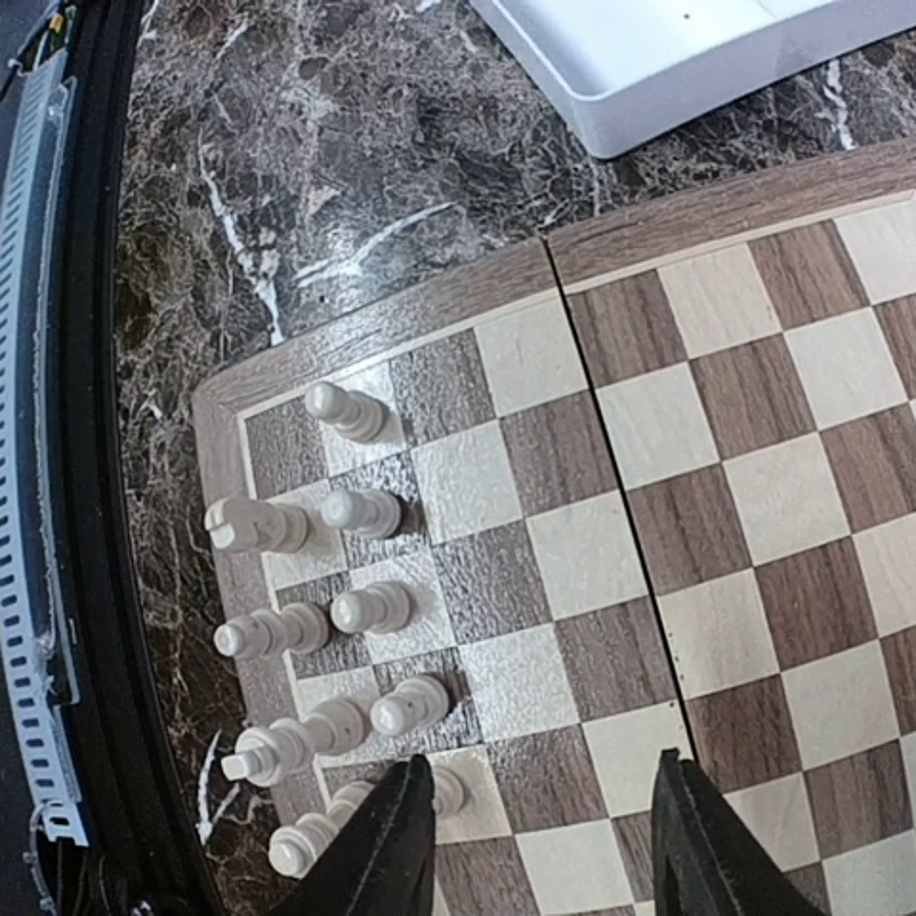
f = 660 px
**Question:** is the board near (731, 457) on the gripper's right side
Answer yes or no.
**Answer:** Yes.

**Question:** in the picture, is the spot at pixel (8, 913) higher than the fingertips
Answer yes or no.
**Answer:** No.

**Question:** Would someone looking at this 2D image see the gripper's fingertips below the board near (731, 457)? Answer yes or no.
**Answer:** Yes.

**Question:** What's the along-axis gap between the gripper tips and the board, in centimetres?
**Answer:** Roughly 9.8cm.

